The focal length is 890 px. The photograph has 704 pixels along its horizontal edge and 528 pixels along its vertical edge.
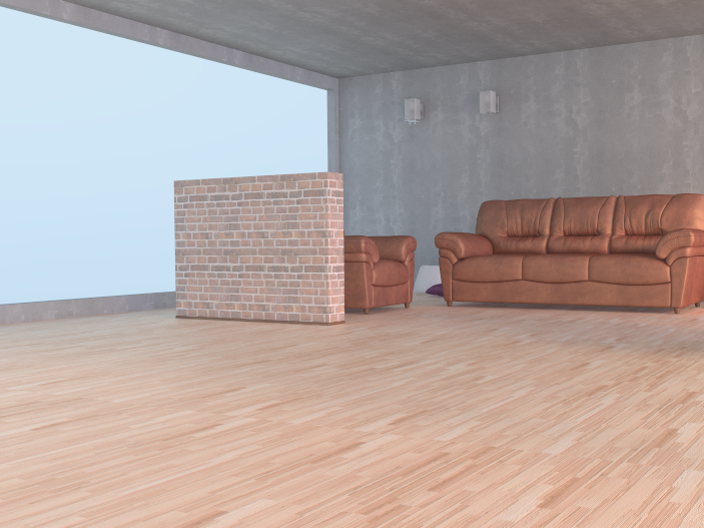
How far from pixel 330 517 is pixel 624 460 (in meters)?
0.88

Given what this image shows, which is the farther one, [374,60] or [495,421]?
[374,60]

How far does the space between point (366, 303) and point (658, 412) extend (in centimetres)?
417

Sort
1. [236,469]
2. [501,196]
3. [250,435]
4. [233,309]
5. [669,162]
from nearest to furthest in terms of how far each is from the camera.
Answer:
[236,469], [250,435], [233,309], [669,162], [501,196]

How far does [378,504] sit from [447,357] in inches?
98.0

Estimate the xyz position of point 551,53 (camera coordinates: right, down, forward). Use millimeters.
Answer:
(2019, -2129, 9003)

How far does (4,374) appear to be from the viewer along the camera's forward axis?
13.0 ft

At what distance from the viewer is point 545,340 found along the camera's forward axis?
16.7ft

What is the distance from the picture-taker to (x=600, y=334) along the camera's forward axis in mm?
5388

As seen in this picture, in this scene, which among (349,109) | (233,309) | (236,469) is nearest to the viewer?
(236,469)

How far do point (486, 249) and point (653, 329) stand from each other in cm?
258

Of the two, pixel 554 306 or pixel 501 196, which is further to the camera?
pixel 501 196

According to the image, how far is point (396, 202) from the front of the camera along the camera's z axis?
9987 millimetres

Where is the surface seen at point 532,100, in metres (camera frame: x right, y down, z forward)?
(1.85, -1.68, 9.13)

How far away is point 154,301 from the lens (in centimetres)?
781

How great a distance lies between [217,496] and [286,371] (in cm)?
196

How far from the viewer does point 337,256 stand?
6222 millimetres

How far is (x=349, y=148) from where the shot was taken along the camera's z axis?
405 inches

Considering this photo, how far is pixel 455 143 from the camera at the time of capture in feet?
31.5

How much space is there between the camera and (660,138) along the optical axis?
8462mm

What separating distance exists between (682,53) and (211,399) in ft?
22.0

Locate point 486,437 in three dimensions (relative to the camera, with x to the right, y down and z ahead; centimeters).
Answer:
(39, 51, 259)

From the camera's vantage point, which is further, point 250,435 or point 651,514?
point 250,435
